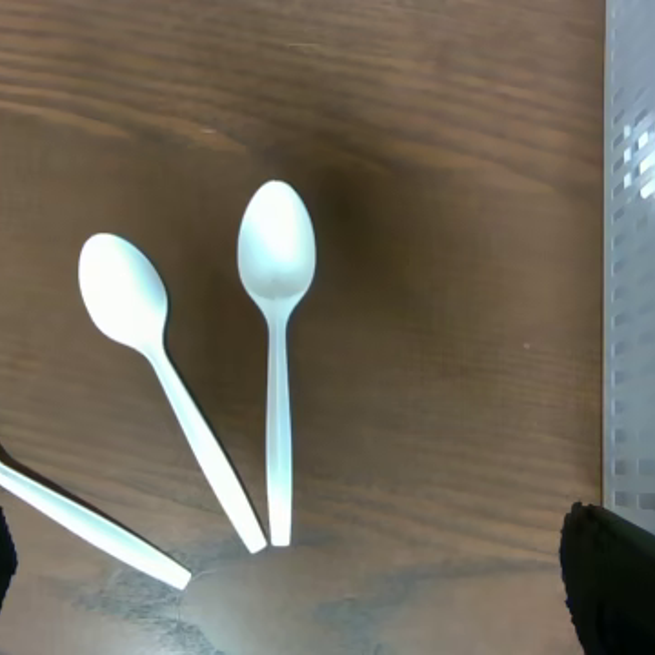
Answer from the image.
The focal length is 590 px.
Prompt: The white spoon at x=277, y=237: still ahead of the fingertips after they advance 50 cm in the direction they face?
1: No 2: Yes
Response: 1

